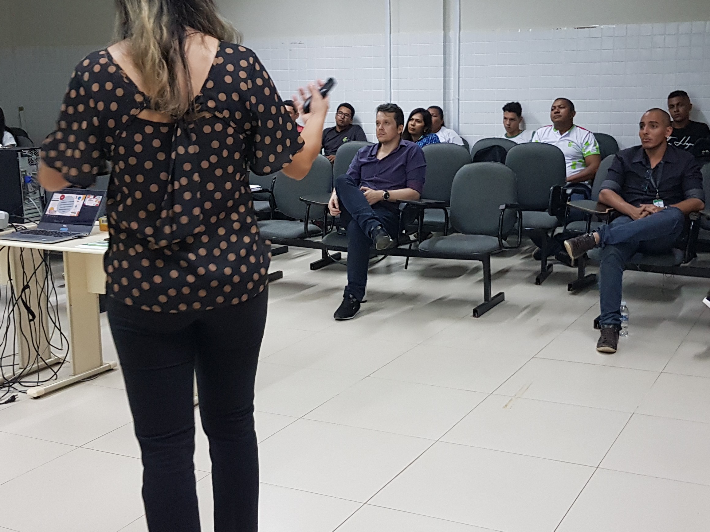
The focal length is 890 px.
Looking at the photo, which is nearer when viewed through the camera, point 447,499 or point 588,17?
point 447,499

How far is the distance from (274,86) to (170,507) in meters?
0.92

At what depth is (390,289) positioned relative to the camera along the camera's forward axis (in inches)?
230

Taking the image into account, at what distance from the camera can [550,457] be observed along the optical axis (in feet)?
10.3

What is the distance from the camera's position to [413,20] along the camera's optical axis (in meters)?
8.42

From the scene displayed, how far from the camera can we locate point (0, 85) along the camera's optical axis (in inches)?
435

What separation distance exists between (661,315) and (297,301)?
7.21ft

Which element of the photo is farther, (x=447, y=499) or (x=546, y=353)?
(x=546, y=353)

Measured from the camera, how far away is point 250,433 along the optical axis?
6.84 feet

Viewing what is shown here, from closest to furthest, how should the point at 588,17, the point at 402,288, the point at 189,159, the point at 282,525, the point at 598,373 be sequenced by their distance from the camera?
1. the point at 189,159
2. the point at 282,525
3. the point at 598,373
4. the point at 402,288
5. the point at 588,17

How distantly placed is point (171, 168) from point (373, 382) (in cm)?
242

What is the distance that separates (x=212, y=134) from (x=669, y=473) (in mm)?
2035

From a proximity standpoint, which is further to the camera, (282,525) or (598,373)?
(598,373)

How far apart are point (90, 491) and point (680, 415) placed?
224 centimetres

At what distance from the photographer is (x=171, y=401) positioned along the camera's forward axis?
188 centimetres

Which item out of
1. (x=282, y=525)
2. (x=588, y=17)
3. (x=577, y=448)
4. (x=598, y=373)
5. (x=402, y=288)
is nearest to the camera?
(x=282, y=525)

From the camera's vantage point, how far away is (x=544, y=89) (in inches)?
312

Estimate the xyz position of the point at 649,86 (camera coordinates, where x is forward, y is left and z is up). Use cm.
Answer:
(748, -251, 153)

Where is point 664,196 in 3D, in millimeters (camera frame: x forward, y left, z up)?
(4818, -1698, 383)

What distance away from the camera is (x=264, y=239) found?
1.99 metres

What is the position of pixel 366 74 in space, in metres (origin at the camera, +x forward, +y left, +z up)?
(8.75, -0.11, 1.87)

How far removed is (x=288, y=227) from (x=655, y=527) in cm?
360

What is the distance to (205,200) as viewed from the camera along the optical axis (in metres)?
1.81
